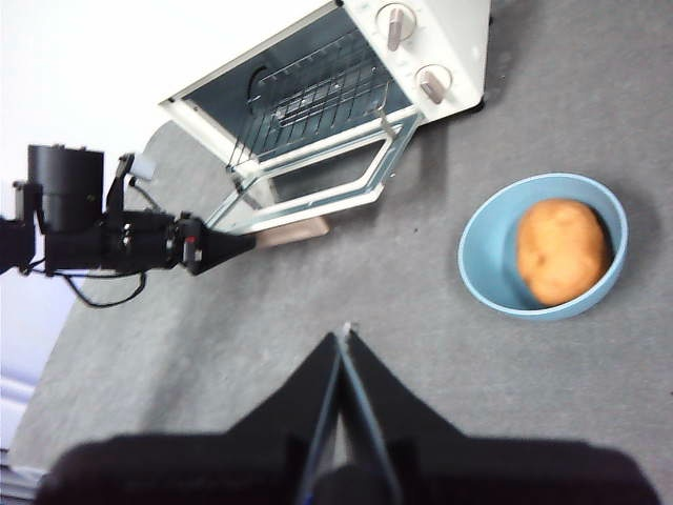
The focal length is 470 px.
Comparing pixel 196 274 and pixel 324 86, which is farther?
pixel 324 86

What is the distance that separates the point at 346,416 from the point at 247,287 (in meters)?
0.54

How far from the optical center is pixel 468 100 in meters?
0.50

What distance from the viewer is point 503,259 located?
0.41m

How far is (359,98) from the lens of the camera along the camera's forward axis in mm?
548

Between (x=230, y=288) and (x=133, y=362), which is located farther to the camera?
(x=133, y=362)

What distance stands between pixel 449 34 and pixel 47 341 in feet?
4.94

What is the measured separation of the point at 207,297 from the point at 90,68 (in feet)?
2.23

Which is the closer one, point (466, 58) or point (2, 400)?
point (466, 58)

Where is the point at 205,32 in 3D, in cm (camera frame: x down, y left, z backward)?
(-26.6, 16.9, -57.9)

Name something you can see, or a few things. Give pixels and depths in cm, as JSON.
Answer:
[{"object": "bowl", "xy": [484, 276], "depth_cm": 39.8}]

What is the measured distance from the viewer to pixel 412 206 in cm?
52.7

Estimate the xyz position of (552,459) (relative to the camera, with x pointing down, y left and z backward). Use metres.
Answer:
(0.024, -0.024, -0.056)

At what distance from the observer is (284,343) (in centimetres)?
54.4

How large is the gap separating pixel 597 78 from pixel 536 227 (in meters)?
0.21

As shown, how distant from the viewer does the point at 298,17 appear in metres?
0.44

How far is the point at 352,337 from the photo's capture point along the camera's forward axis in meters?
0.13

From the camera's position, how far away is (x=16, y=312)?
4.571ft
